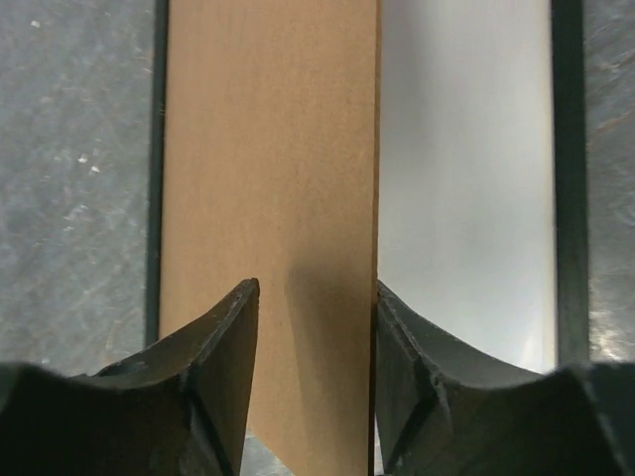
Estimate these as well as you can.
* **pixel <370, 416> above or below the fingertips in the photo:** below
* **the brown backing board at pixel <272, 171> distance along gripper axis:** 0.068 meters
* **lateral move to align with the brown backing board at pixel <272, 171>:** left by 0.018 meters
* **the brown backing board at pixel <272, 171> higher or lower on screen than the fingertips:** higher
